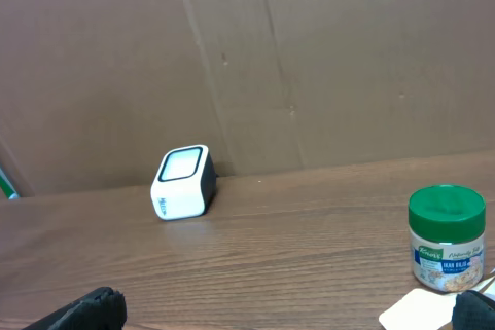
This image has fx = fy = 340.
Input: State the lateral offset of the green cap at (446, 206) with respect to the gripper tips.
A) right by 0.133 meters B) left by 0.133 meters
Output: A)
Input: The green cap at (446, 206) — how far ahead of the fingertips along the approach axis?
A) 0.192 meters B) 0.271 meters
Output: A)
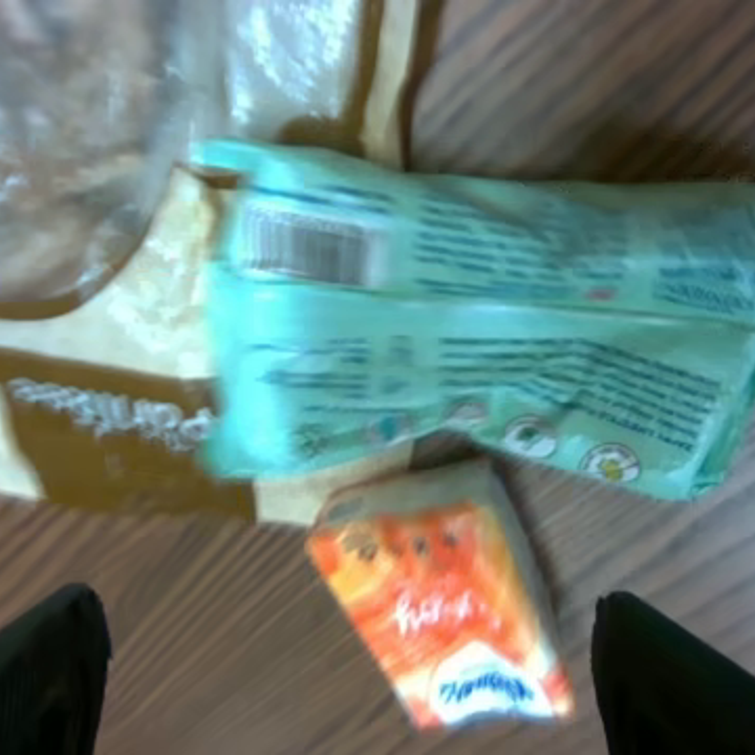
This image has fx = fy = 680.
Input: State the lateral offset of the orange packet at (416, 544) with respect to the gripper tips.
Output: Right by 0.013 meters.
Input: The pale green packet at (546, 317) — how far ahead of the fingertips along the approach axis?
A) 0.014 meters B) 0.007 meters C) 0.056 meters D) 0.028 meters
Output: C)
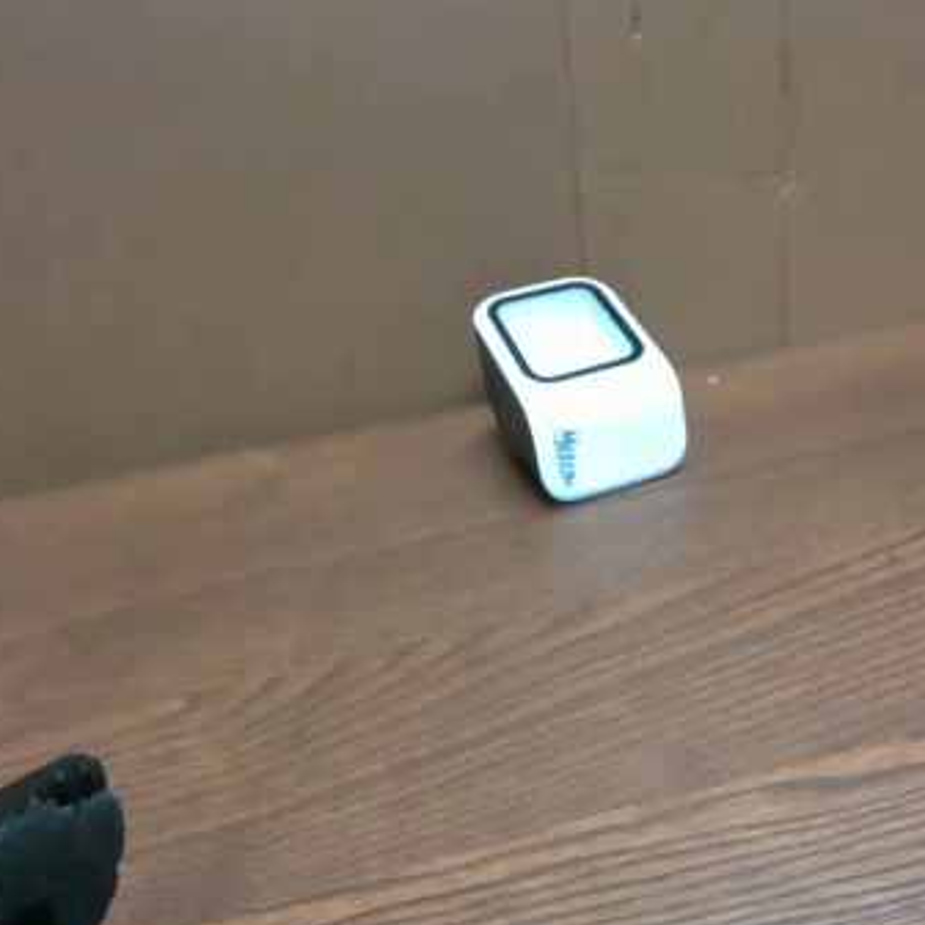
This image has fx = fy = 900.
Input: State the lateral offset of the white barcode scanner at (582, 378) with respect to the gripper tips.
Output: Right by 0.014 meters.
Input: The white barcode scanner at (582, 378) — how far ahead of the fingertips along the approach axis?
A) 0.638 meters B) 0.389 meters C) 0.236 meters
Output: B)
